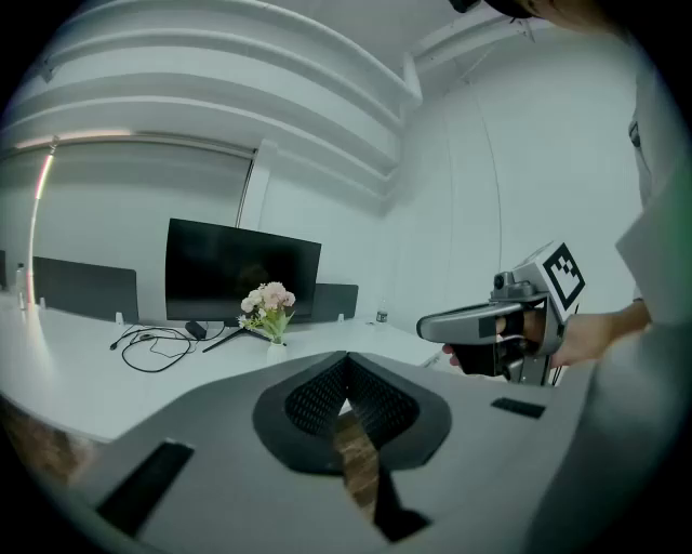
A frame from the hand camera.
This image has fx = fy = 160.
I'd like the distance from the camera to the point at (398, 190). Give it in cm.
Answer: about 121.4 cm
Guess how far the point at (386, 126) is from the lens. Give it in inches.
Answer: about 41.7 in
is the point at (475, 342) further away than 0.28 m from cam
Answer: no
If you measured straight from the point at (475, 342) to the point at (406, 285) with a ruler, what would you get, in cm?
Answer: about 107.1 cm
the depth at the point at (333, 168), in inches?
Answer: about 38.2 in
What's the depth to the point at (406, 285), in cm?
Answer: about 114.3 cm
